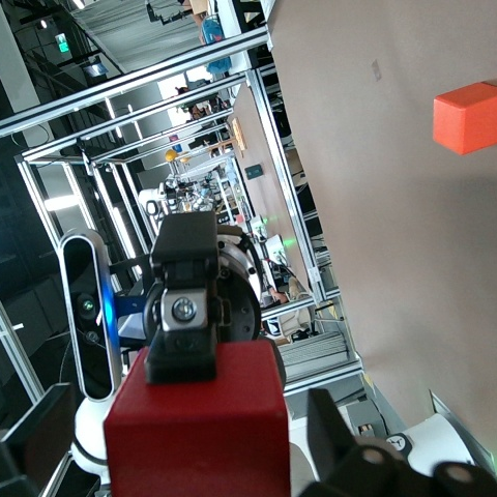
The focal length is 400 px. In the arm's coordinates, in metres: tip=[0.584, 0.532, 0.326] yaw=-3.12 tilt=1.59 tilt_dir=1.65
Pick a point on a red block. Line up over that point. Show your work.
Red block: pixel (202, 439)
Spot straight below the gripper: (239, 381)
Error right in the image ≈ 0.004 m
Error up in the image ≈ 0.023 m, ignoring height (the point only appears below the landing spot because of the viewpoint)
Image right, in the arm's axes = (cos(yaw), sin(yaw)) = (cos(-3.12), sin(-3.12)) = (-1.000, -0.022)
Image up, in the arm's axes = (-sin(yaw), cos(yaw)) = (0.022, -1.000)
Move = error right * image right + error up * image up = 0.004 * (-1.000, -0.022) + 0.023 * (0.022, -1.000) = (-0.003, -0.023) m
Goal = tip + move = (0.584, 0.532) + (-0.003, -0.023) = (0.581, 0.509) m
Distance to move = sqrt((-0.003)^2 + (-0.023)^2) = 0.023 m
Already lined up (within 0.02 m)? 0.023 >= 0.02, so no
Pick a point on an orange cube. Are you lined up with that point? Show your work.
Orange cube: pixel (473, 113)
Spot straight below the gripper: (239, 381)
Error right in the image ≈ -0.060 m, ignoring height (the point only appears right of the landing spot because of the viewpoint)
Error up in the image ≈ -0.237 m, ignoring height (the point only appears above the landing spot because of the viewpoint)
Image right, in the arm's axes = (cos(yaw), sin(yaw)) = (cos(-3.12), sin(-3.12)) = (-1.000, -0.022)
Image up, in the arm's axes = (-sin(yaw), cos(yaw)) = (0.022, -1.000)
Move = error right * image right + error up * image up = -0.060 * (-1.000, -0.022) + (-0.237) * (0.022, -1.000) = (0.055, 0.238) m
Goal = tip + move = (0.584, 0.532) + (0.055, 0.238) = (0.639, 0.770) m
Distance to move = sqrt(0.055^2 + 0.238^2) = 0.244 m
Lined up (within 0.02 m)? 0.244 >= 0.02, so no
